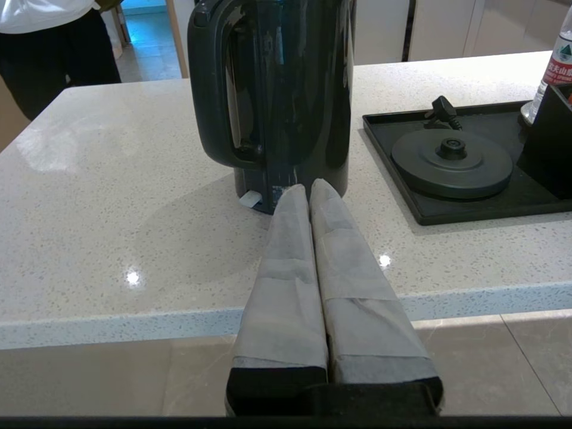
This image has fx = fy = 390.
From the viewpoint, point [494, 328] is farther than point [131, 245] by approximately 87.8 centimetres.
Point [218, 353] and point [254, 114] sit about 106.8 centimetres from each other.
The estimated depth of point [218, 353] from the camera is 126.1 centimetres.
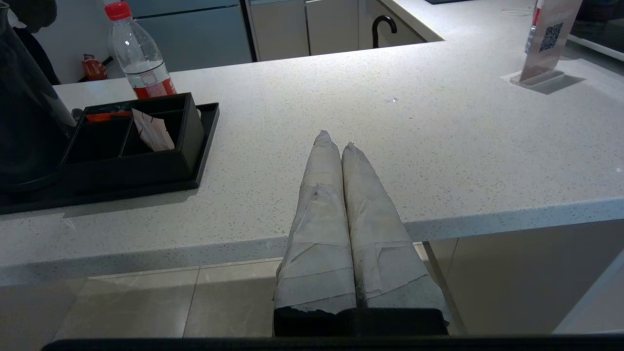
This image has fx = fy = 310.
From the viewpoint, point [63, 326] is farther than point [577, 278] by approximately 70.0 centimetres.
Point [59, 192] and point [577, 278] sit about 78.7 centimetres from each other.
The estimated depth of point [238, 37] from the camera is 180.6 centimetres.
